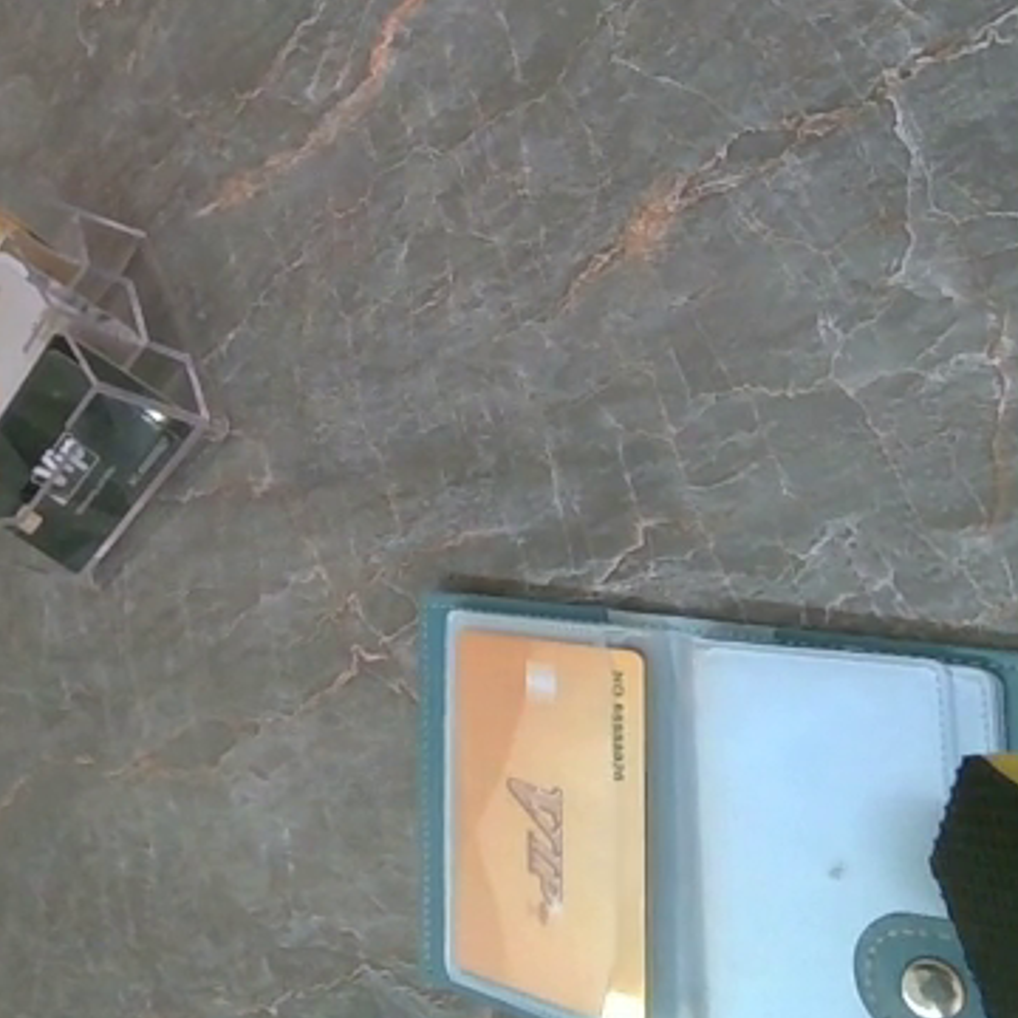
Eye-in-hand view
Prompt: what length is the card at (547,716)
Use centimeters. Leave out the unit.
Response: 8.6

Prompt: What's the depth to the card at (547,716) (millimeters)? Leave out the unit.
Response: 267

